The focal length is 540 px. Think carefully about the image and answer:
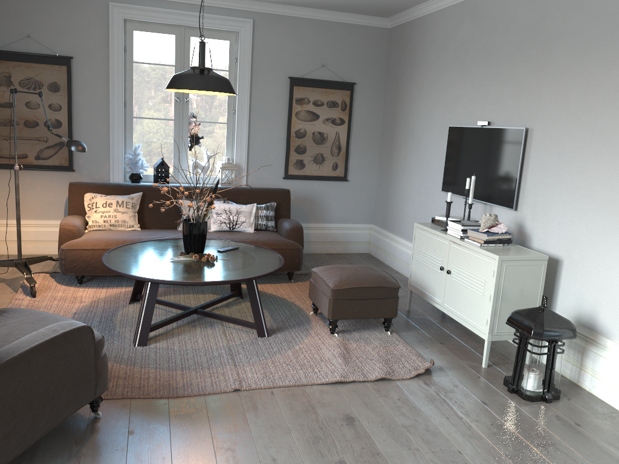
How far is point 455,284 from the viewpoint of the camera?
151 inches

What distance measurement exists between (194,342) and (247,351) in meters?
0.38

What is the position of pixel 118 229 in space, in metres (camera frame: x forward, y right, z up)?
(4.93, -1.76, -0.01)

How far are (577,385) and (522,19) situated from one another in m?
2.60

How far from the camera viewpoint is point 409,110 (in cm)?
569

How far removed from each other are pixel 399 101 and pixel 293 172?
1.42 m

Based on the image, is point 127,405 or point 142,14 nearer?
point 127,405

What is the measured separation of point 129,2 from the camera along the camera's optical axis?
5369 millimetres

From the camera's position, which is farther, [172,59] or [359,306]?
[172,59]

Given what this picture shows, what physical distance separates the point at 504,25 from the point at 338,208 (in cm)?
288

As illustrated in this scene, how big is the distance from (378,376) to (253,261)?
1.24 metres

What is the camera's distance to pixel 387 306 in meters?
3.87

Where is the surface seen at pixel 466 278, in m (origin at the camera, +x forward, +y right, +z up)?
(3.70, 1.08, -0.34)

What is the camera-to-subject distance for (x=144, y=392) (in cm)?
290

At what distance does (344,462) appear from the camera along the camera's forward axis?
7.94 feet

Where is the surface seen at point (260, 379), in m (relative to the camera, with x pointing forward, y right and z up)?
(3.13, -0.29, -0.88)

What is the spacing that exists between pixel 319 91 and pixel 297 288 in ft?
7.79

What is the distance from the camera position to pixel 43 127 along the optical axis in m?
5.34

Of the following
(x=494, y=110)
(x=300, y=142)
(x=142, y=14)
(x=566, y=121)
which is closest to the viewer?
(x=566, y=121)

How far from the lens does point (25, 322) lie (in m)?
2.63

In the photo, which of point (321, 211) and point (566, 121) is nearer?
point (566, 121)

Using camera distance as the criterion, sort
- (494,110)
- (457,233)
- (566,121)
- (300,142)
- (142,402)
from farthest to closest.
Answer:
1. (300,142)
2. (494,110)
3. (457,233)
4. (566,121)
5. (142,402)

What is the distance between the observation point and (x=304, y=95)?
5997 mm
